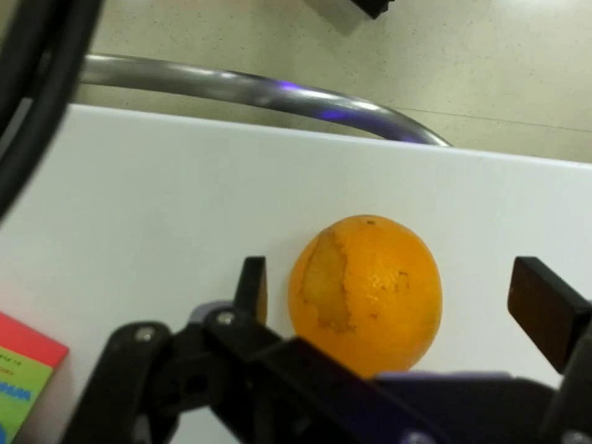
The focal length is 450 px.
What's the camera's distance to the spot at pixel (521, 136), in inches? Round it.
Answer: 46 inches.
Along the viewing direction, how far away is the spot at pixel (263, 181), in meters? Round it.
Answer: 0.28 meters.
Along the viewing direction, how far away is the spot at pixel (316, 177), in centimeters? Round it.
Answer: 28 centimeters.
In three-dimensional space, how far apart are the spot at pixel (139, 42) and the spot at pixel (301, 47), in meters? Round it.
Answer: 0.38 meters.
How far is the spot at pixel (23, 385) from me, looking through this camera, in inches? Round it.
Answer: 10 inches.
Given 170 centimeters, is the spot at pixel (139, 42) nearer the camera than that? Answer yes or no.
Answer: Yes.
